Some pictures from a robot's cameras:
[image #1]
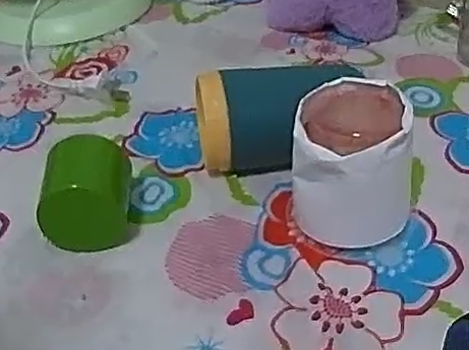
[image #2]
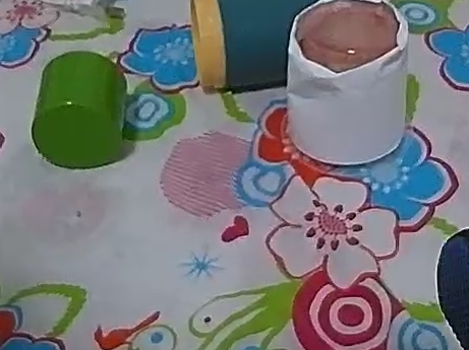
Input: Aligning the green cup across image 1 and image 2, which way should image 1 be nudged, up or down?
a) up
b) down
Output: a
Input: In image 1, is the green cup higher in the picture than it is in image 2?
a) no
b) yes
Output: a
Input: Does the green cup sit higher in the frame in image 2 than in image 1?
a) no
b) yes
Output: b
